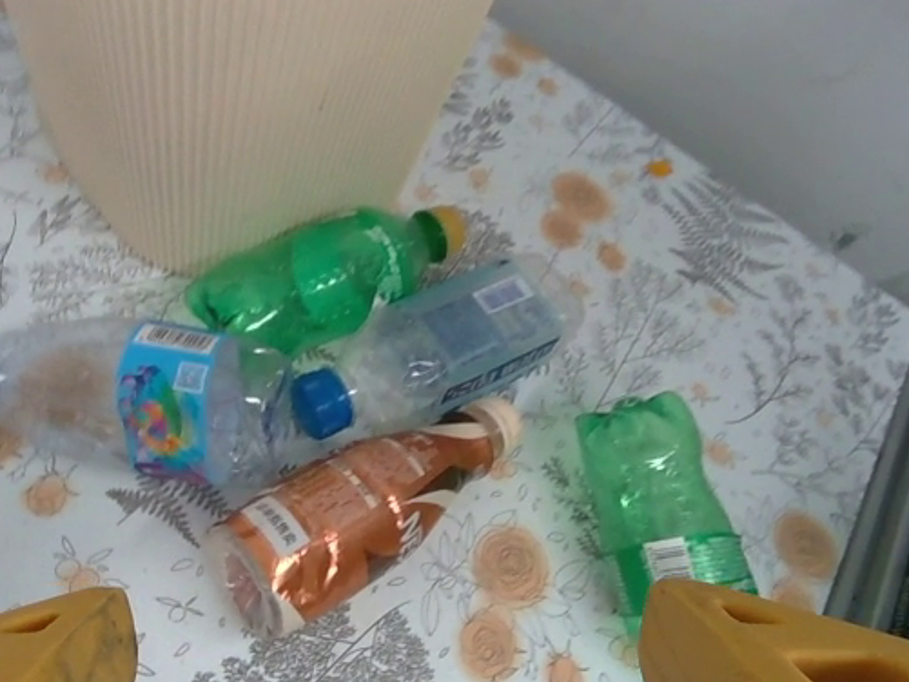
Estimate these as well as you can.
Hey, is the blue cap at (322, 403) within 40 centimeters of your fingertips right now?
Yes.
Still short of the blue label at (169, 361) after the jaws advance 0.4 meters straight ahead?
No.
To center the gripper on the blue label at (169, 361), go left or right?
From what I can see, left.
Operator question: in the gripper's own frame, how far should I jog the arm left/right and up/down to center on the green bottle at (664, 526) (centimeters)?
Move 12.8 centimeters to the right and 13.7 centimeters down.
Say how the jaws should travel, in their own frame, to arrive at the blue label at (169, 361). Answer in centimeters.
Using the gripper's own axes, the move from the fingertips to the blue label at (169, 361) is 8.6 centimeters to the left, 5.4 centimeters down and 18.7 centimeters forward.
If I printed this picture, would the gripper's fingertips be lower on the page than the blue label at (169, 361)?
Yes.
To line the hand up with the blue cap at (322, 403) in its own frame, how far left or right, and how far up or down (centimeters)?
The sideways and vertical offset from the gripper's axis to the blue cap at (322, 403) is 2.9 centimeters to the left and 9.3 centimeters down.
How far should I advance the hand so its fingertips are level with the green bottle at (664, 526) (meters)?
0.189 meters more.
